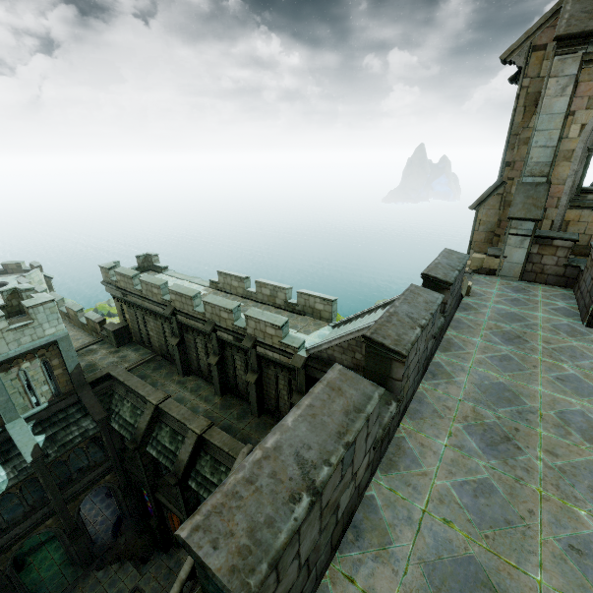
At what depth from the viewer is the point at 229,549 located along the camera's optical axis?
2160mm

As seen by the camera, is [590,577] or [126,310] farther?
[126,310]

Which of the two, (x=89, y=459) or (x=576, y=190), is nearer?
(x=576, y=190)

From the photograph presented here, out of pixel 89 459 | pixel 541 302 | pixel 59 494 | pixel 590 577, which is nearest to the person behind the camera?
pixel 590 577

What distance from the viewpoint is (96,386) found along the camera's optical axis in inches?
767

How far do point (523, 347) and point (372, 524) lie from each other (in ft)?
18.9

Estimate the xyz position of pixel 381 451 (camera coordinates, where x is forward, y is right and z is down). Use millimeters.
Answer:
(4474, 1205, 2217)

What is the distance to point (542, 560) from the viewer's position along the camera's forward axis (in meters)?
3.48

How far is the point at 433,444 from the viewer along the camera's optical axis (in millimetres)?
4903

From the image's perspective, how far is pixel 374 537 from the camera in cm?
372

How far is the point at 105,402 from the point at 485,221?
22.4 meters

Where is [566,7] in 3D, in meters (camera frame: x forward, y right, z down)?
(8.72, 7.51, -8.02)

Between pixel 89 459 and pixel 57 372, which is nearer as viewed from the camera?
pixel 57 372

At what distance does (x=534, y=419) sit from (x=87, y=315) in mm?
28425

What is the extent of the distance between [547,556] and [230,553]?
3.72 metres

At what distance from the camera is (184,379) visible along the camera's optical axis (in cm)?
2004

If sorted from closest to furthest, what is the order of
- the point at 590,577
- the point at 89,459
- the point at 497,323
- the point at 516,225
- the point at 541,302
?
the point at 590,577 → the point at 497,323 → the point at 541,302 → the point at 516,225 → the point at 89,459

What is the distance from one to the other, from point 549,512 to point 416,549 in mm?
1834

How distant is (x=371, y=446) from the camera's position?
3.91 meters

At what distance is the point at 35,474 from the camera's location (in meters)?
16.5

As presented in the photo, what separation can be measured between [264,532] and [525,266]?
39.8ft

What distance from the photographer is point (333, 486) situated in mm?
2971

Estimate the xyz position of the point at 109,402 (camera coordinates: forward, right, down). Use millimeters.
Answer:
(19460, -11534, 6568)
